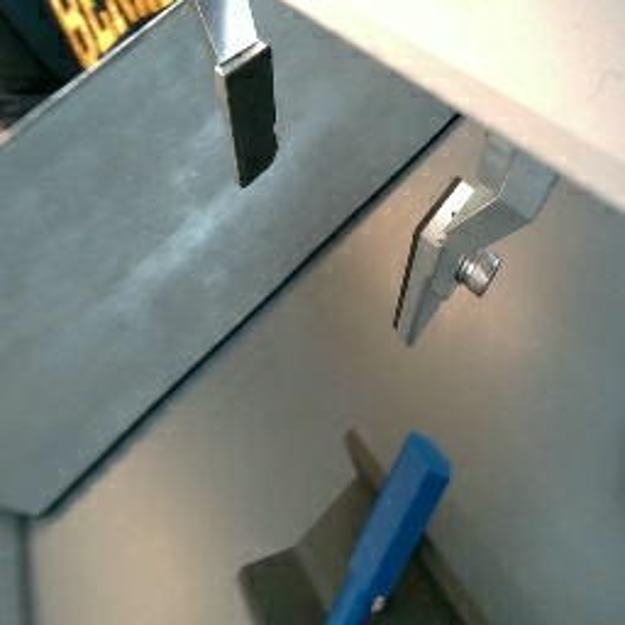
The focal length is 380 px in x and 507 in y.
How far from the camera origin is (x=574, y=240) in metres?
0.28

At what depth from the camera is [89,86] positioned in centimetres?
32.0

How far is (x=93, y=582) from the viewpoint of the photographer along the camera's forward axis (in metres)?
0.27

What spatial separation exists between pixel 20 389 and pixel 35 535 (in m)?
0.09

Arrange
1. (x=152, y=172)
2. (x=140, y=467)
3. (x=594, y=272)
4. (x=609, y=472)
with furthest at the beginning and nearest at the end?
(x=152, y=172), (x=140, y=467), (x=594, y=272), (x=609, y=472)

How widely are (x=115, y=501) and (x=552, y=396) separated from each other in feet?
1.03

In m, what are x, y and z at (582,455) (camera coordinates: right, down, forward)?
(0.158, 0.061, 0.215)

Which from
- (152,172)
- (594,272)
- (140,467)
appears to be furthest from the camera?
(152,172)

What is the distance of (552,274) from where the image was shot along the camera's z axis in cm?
27.3

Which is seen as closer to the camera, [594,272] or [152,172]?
[594,272]

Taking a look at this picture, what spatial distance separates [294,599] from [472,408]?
5.51 inches

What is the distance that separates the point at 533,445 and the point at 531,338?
0.06 metres

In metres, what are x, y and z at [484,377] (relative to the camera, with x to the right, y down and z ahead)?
(0.119, 0.033, 0.253)

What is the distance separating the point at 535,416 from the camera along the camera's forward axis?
0.761 ft

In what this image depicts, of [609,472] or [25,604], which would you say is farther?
[25,604]

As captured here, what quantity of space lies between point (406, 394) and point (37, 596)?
0.29 metres

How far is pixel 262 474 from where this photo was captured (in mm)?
267

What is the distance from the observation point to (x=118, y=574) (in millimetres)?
263

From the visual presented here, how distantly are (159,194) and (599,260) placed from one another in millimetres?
342

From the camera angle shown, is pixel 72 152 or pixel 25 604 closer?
pixel 25 604

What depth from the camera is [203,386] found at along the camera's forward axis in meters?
0.32

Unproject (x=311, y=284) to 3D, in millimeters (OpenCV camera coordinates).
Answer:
(5, -18, 338)

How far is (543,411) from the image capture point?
0.23 meters
